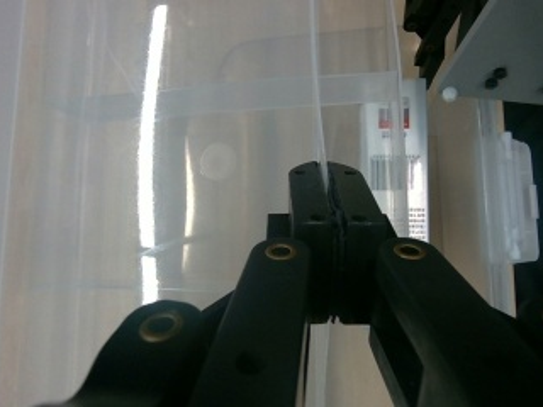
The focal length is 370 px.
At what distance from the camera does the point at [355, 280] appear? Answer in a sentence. That's 3 inches.
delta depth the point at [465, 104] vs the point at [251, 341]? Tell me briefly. Estimated 5 inches.
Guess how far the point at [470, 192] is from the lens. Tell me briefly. About 8 inches from the camera.
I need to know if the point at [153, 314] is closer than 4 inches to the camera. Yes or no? Yes.
